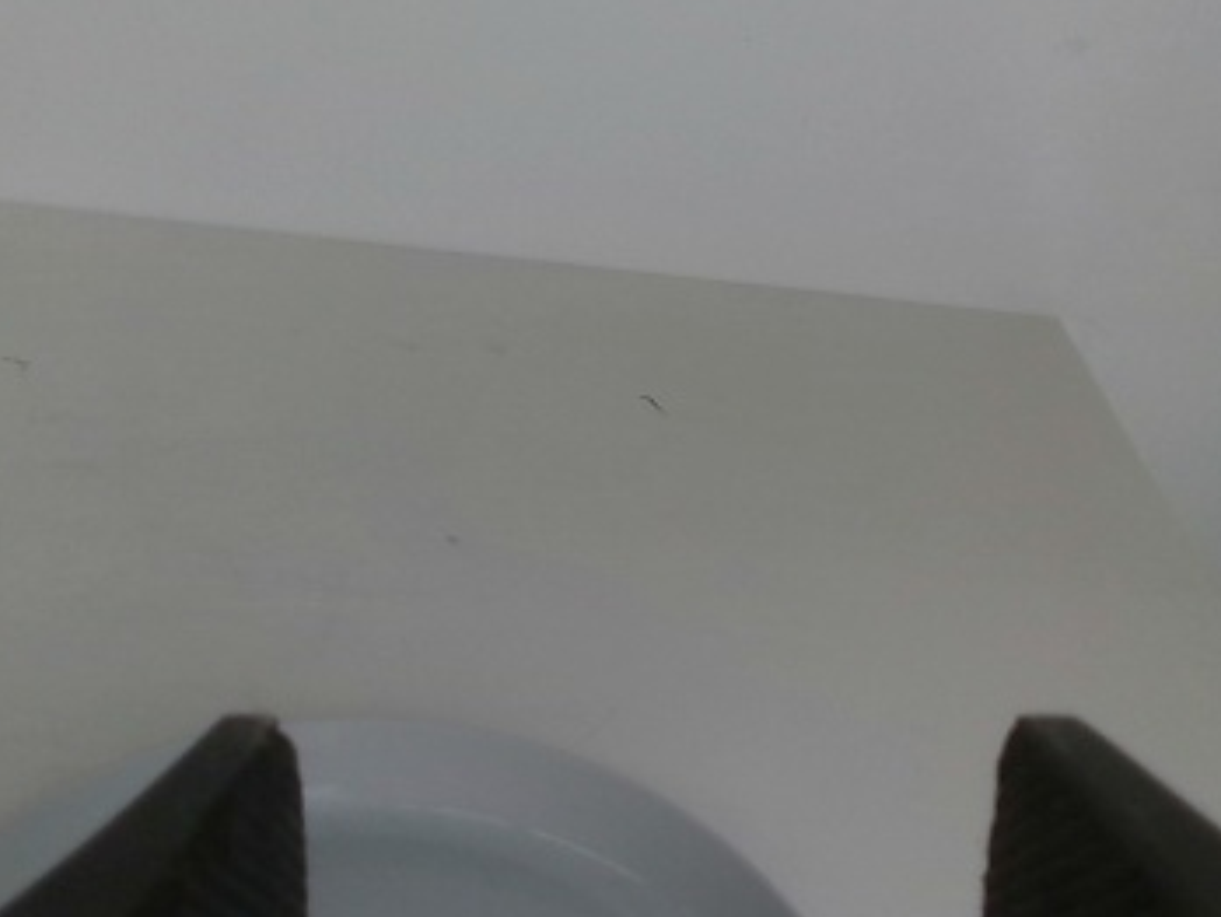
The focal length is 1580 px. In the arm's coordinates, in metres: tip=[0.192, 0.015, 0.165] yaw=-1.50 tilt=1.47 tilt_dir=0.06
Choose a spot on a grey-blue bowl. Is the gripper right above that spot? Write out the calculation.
Grey-blue bowl: pixel (400, 887)
Where the gripper would land: below the picture
Error right in the picture ≈ -0.026 m
Error up in the picture ≈ 0.157 m
Picture right, in the arm's axes = (cos(yaw), sin(yaw)) = (cos(-1.50), sin(-1.50)) = (0.071, -0.997)
Picture up, in the arm's axes = (-sin(yaw), cos(yaw)) = (0.997, 0.071)
Move = error right · picture right + error up · picture up = -0.026 · (0.071, -0.997) + 0.157 · (0.997, 0.071) = (0.155, 0.037) m
Goal = tip + move = (0.192, 0.015) + (0.155, 0.037) = (0.347, 0.052) m
Distance to move = √(0.155² + 0.037²) = 0.159 m
Lined up (within 0.02 m)? 0.159 ≥ 0.02, so no
